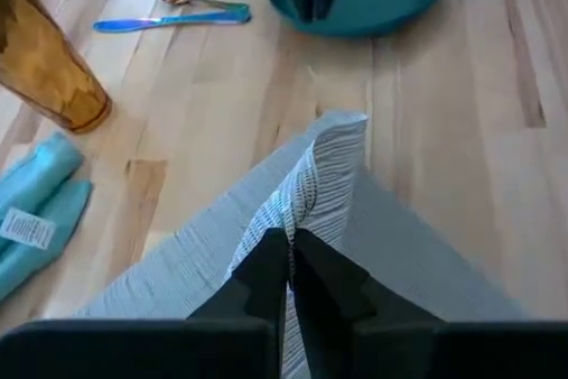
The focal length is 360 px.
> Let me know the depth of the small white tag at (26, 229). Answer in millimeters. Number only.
320
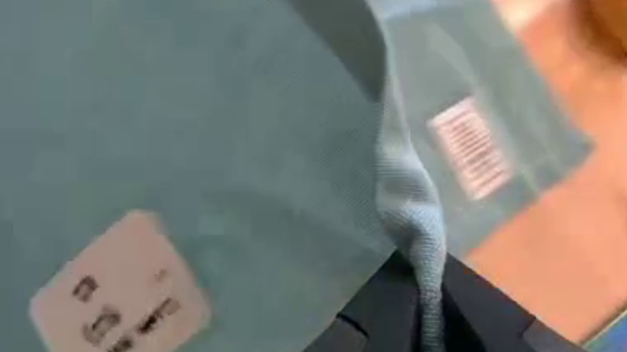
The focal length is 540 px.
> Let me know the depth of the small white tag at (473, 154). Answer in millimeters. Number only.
244
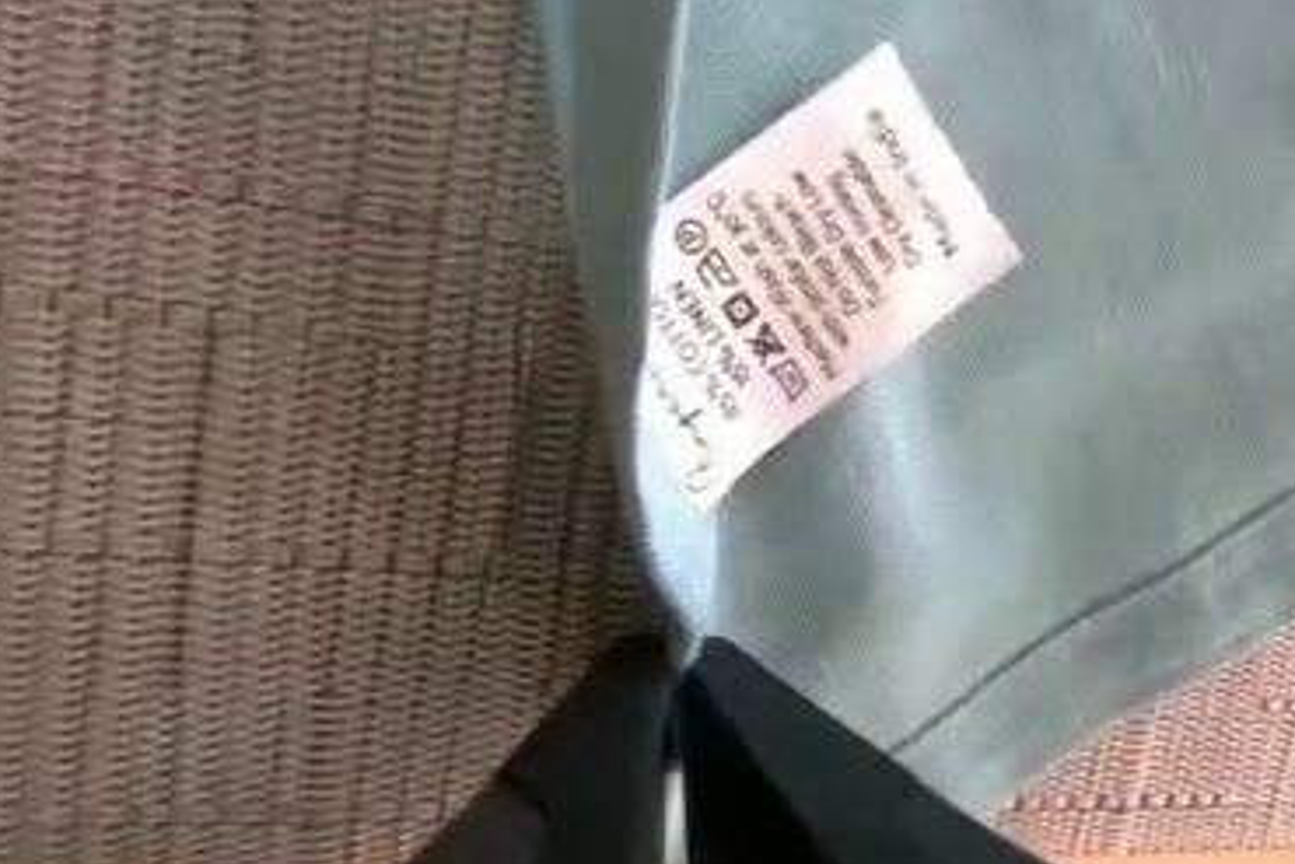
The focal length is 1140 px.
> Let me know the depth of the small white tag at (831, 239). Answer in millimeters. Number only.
113
